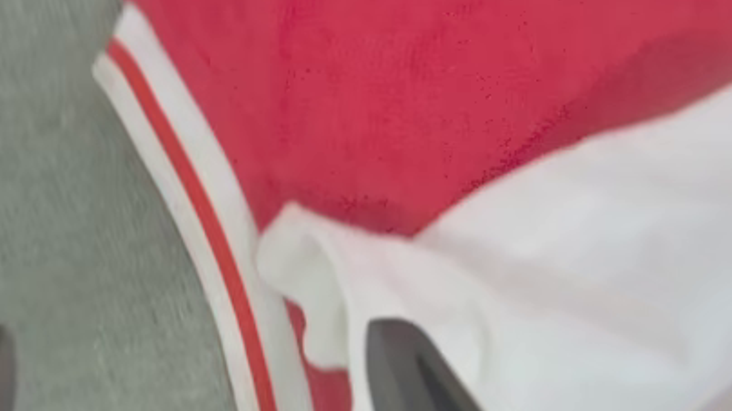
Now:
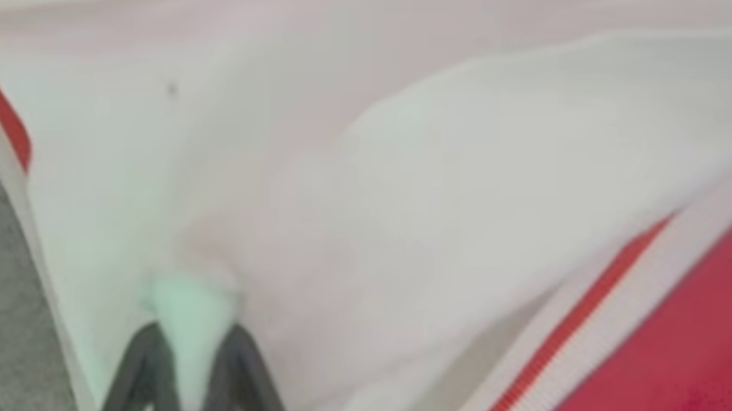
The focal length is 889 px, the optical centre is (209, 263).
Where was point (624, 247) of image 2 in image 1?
out of view
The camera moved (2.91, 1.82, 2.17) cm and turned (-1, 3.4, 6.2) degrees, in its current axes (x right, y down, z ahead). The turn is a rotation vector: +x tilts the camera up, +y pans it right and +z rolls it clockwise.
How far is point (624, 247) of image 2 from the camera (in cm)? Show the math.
Match in image 1: out of view, so can't triangulate
Estimated depth ≈ 16.6 cm
